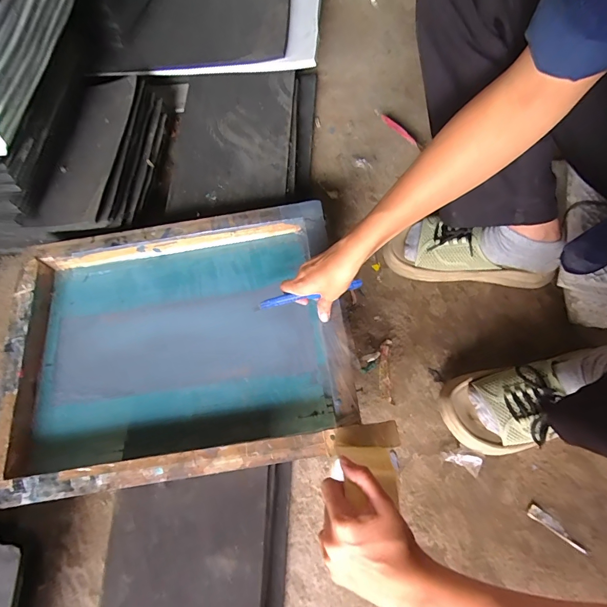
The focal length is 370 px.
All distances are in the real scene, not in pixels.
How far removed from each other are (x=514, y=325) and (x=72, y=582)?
0.70 m

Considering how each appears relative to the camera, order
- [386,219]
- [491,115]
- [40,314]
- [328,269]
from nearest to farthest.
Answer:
[491,115]
[386,219]
[328,269]
[40,314]

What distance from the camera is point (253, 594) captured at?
41.5cm

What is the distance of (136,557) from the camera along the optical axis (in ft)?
1.45

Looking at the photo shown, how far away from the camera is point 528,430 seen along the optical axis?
1.495ft

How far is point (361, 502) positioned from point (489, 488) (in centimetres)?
25.4

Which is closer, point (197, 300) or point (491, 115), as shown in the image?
point (491, 115)

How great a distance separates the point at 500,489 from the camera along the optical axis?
48.8 centimetres

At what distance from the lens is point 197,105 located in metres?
0.73

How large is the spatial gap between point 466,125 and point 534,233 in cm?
22.3

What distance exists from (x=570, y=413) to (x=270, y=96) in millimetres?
664

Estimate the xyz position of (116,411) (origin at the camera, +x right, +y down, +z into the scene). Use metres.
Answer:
(-0.250, 0.143, 0.500)

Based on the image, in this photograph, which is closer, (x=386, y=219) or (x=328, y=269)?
(x=386, y=219)

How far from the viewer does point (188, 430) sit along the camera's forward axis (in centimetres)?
49.5

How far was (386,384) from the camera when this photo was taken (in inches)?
21.44

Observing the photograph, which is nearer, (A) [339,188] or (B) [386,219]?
(B) [386,219]

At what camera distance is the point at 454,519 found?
1.542 feet

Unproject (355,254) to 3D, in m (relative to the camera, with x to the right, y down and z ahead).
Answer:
(0.055, -0.053, 0.402)

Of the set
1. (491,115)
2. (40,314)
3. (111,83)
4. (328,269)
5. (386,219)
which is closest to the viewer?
(491,115)

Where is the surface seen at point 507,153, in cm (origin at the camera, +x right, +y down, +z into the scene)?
(18.8, -13.8, 34.2)

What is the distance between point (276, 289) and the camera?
552mm

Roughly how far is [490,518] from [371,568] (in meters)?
0.25

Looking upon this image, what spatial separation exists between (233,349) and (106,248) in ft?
0.80
